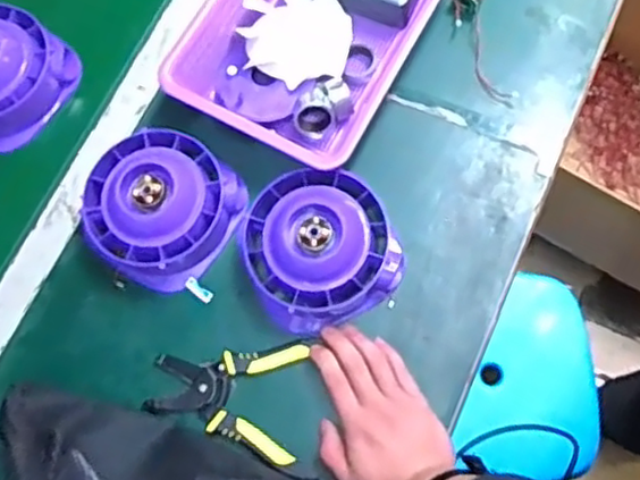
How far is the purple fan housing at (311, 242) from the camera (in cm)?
65.4
